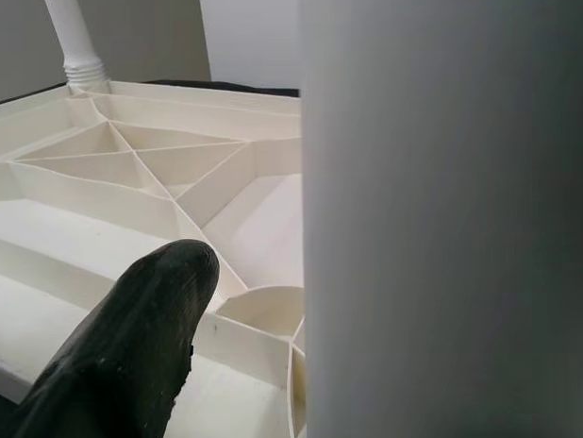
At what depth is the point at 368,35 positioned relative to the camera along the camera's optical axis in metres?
0.049

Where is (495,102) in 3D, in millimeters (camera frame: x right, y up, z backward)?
(28, 16, -51)

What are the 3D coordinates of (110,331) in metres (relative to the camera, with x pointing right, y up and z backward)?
(-0.029, -0.018, -0.060)

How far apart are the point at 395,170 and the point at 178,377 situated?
0.182ft

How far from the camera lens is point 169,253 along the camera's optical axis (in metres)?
0.081

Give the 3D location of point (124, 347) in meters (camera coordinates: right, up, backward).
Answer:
(-0.026, -0.020, -0.059)

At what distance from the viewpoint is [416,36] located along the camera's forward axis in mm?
50

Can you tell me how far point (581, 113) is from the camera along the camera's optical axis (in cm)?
5.0

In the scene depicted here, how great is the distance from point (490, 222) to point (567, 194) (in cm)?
1.1

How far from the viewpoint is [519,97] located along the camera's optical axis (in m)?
0.050

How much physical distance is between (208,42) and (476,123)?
0.570 meters

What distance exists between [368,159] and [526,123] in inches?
0.85

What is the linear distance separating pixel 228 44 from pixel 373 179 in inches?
21.50

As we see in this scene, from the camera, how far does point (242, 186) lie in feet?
0.917

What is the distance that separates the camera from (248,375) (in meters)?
0.138

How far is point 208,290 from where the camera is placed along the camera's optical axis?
8.8 cm

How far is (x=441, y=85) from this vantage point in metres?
0.052
